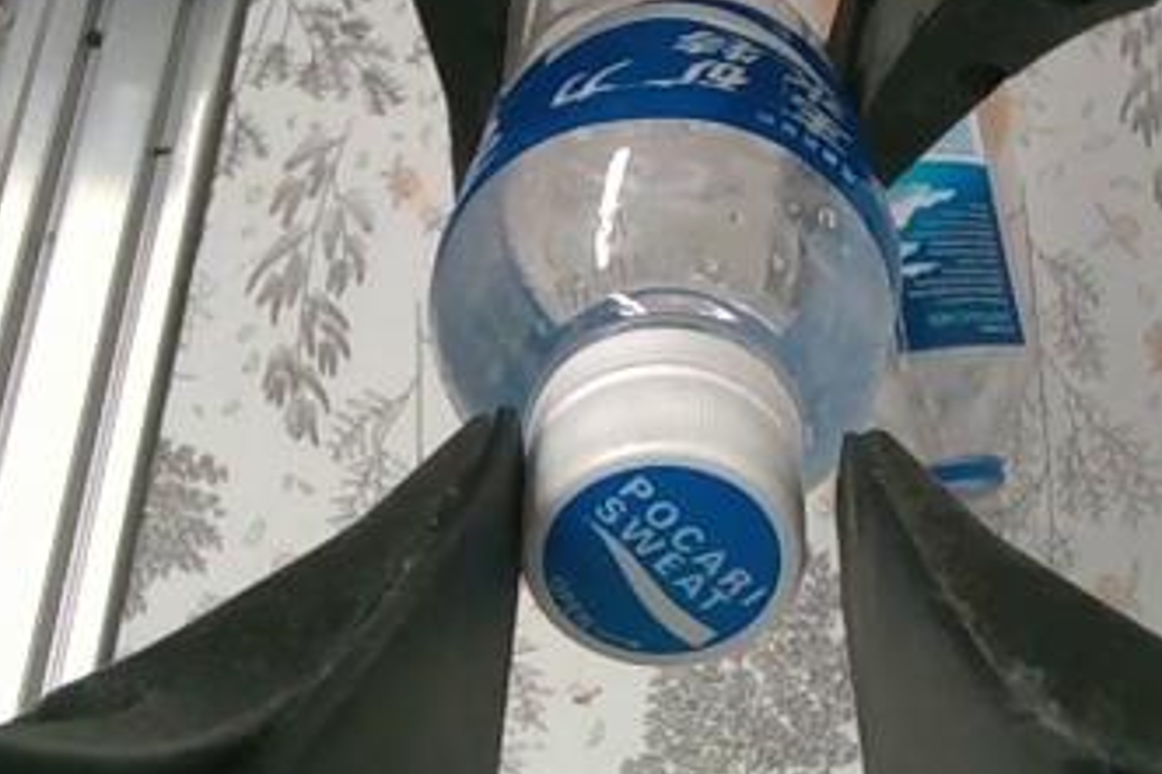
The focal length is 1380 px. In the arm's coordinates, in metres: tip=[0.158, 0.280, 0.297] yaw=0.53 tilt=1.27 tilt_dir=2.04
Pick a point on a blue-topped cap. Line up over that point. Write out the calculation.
Blue-topped cap: pixel (656, 516)
Where the gripper would land: (680, 458)
Error right in the picture ≈ -0.004 m
Error up in the picture ≈ -0.008 m
Picture right, in the arm's axes = (cos(yaw), sin(yaw)) = (cos(0.53), sin(0.53)) = (0.863, 0.506)
Picture up, in the arm's axes = (-sin(yaw), cos(yaw)) = (-0.506, 0.863)
Move = error right × picture right + error up × picture up = -0.004 × (0.863, 0.506) + (-0.008) × (-0.506, 0.863) = (0.001, -0.009) m
New position = tip + move = (0.158, 0.280) + (0.001, -0.009) = (0.159, 0.271) m
Length of the move = √(0.001² + (-0.009)²) = 0.009 m
Lined up already (within 0.02 m)? 0.009 < 0.02, so yes
